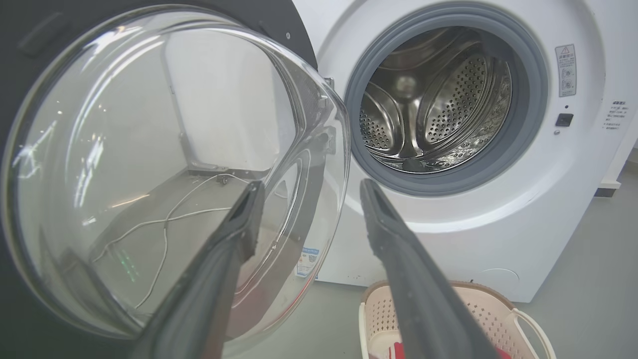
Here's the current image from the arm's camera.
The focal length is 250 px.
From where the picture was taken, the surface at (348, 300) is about 641 mm away.
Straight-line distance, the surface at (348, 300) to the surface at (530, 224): 449 mm.
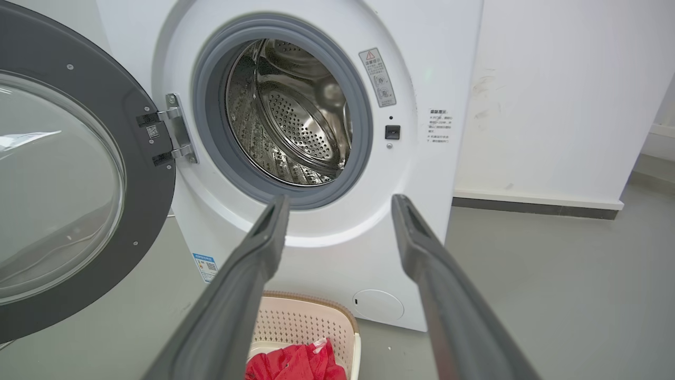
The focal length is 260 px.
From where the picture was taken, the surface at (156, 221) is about 495 mm away.
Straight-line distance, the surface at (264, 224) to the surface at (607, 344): 850 mm.
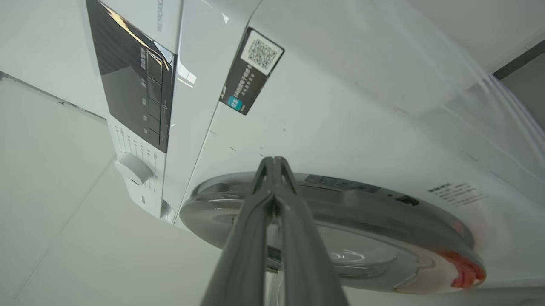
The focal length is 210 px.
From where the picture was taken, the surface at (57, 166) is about 1132 mm away.
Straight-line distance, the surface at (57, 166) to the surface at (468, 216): 1677 mm.
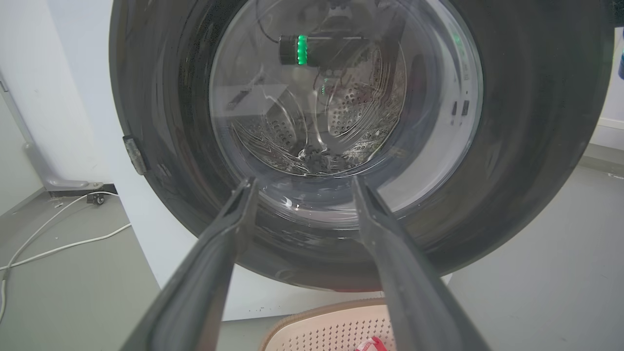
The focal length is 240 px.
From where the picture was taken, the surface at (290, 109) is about 361 mm away.
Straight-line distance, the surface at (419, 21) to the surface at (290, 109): 204 mm.
